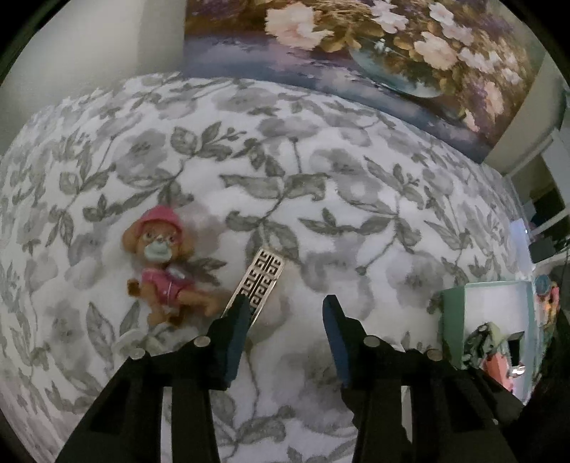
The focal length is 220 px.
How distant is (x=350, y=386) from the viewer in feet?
0.199

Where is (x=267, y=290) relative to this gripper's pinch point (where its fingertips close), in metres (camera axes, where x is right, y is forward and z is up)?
(-0.010, 0.004, 0.006)

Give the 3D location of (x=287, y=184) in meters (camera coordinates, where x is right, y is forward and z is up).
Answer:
(0.003, 0.183, 0.051)

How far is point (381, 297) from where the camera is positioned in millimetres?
162

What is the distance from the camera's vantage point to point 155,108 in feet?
0.649

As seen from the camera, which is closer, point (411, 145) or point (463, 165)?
point (411, 145)

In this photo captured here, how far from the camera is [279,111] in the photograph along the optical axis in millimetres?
222

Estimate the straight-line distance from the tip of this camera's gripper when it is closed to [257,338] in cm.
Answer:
3.4

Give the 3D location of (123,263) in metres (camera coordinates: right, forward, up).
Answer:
(-0.121, 0.133, -0.014)

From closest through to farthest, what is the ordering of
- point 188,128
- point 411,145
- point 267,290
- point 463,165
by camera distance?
1. point 267,290
2. point 188,128
3. point 411,145
4. point 463,165

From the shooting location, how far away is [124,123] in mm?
183

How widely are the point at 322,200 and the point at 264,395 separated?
0.160m

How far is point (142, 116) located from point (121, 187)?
11.1cm

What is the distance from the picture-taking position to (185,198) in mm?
162

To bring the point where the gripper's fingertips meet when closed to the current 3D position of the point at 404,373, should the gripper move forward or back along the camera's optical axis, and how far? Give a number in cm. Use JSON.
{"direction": "back", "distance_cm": 7.2}

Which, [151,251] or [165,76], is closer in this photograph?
[151,251]

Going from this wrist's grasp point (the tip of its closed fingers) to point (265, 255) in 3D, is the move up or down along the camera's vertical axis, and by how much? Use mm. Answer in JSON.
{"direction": "up", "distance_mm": 27}

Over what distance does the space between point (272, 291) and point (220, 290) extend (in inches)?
1.43

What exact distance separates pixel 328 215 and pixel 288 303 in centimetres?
8.0

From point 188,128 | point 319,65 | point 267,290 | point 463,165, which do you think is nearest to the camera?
point 267,290

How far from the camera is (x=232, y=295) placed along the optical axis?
0.454 feet

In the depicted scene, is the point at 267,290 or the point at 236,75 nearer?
the point at 267,290

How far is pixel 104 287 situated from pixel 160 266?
64 mm

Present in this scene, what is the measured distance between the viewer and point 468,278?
0.623ft

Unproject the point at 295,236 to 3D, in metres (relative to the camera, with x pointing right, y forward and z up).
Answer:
(0.009, 0.167, 0.006)

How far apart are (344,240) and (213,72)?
29.2 cm

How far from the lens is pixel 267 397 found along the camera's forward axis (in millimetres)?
121
